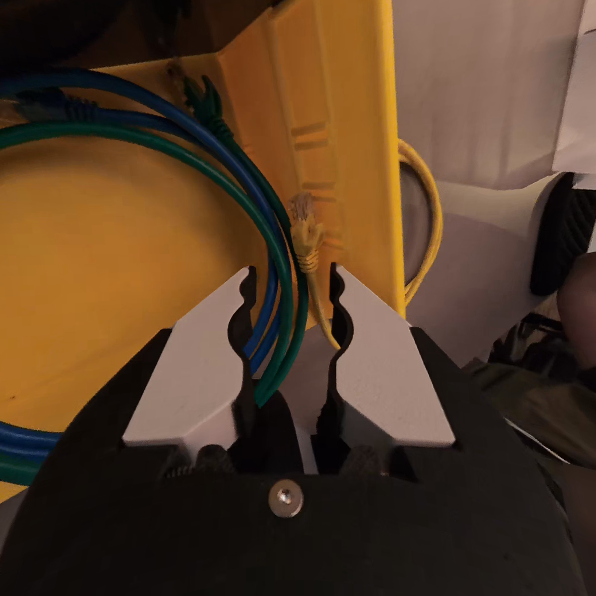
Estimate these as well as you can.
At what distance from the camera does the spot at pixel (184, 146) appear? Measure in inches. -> I'd estimate 6.0 in.
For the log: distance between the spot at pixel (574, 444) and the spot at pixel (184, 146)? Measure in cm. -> ~56.4 cm
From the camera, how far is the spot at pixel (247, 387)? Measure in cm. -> Maybe 7.5 cm.
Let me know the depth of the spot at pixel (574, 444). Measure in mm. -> 398 mm from the camera.
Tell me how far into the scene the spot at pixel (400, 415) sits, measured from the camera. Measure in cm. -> Around 6.8 cm.
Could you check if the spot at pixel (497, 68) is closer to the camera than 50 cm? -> Yep.
